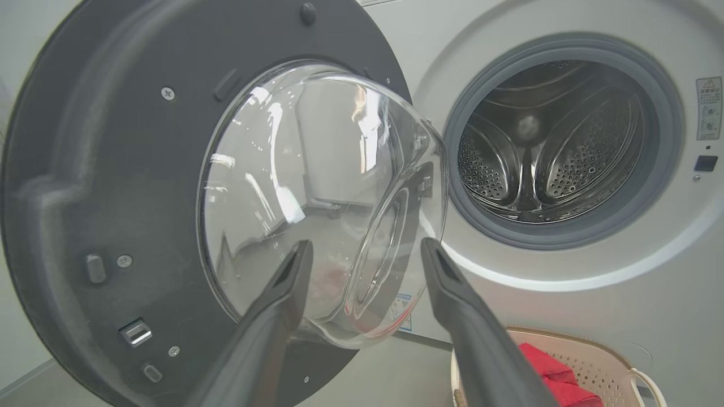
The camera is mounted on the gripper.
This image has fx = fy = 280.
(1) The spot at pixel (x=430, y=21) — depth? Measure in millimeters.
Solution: 384 mm
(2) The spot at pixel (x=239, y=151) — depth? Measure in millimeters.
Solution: 183 mm
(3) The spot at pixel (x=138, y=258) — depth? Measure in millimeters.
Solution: 153 mm
